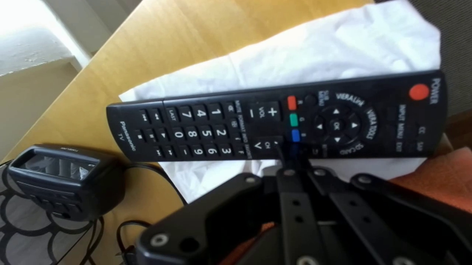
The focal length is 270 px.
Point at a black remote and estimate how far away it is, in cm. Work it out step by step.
Position in the image: (273, 124)
Edges: (117, 142), (445, 112)
Size in the image = sqrt((445 - 117)^2 + (142 - 112)^2) = 329 px
Real size: about 21.6 cm
Distance = focal length * real size / size in the image = 270 * 21.6 / 329 = 17.7 cm
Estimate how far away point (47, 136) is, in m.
0.266
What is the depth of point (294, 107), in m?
0.159
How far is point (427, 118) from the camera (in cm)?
14.1
